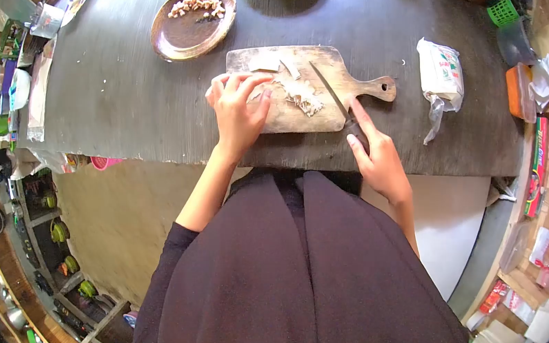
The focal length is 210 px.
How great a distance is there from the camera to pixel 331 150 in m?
0.38

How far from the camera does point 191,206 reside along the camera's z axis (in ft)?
1.11

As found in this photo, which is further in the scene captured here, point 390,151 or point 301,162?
point 301,162

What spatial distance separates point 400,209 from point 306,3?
0.42 m

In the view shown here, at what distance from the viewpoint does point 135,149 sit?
410 mm

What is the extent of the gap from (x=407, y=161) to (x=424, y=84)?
0.553 ft

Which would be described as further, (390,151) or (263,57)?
(263,57)

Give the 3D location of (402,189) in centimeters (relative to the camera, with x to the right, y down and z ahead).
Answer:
(18.5, 2.9, 26.9)

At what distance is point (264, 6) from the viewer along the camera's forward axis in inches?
13.27

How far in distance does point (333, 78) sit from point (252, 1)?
0.786ft

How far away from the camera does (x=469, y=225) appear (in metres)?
0.56

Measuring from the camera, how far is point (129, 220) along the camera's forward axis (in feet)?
4.78

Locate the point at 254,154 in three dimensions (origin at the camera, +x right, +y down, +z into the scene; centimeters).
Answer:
(-3.9, -3.2, 40.0)

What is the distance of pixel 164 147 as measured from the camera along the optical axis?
404 millimetres

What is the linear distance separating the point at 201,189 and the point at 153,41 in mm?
333

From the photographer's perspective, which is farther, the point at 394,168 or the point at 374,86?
the point at 374,86

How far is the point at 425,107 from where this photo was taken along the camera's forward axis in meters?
0.35

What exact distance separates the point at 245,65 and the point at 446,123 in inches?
17.72

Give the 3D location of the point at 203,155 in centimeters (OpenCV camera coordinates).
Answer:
(-14.0, -3.0, 40.5)

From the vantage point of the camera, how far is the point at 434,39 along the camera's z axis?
30.9 centimetres

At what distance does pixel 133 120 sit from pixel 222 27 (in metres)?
0.28
